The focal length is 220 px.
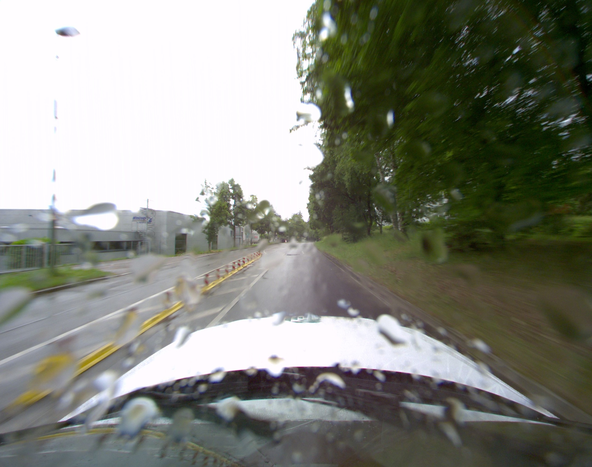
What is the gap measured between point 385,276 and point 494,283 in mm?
2757

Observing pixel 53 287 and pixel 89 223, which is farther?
pixel 89 223

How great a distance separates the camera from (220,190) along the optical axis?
30743 mm

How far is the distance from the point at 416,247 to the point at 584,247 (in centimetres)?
527

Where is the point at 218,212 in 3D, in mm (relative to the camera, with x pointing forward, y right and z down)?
(22314, -8201, -1918)

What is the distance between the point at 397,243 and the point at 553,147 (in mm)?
9362

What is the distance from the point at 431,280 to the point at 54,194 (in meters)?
12.2

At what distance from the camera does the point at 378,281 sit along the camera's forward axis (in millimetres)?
6564

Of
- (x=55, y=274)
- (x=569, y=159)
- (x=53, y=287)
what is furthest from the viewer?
(x=55, y=274)

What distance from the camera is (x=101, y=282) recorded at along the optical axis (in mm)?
8012

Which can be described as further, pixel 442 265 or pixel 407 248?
pixel 407 248

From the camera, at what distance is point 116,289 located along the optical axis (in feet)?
22.5

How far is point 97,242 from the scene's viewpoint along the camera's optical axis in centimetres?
2054

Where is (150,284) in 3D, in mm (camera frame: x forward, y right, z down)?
(4543, -3070, 1048)

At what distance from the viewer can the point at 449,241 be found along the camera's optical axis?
815 centimetres

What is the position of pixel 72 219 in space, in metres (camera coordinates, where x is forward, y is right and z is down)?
(26.65, -27.34, -1.50)

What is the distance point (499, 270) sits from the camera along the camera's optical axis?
17.0 feet

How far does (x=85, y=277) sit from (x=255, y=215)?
33774 mm

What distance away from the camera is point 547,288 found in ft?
12.5

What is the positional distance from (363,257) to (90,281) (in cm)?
1150

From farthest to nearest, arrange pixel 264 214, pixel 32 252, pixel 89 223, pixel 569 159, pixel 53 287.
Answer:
pixel 264 214 → pixel 89 223 → pixel 32 252 → pixel 53 287 → pixel 569 159

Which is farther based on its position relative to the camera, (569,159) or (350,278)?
(350,278)

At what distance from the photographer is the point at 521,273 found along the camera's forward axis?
15.9 ft
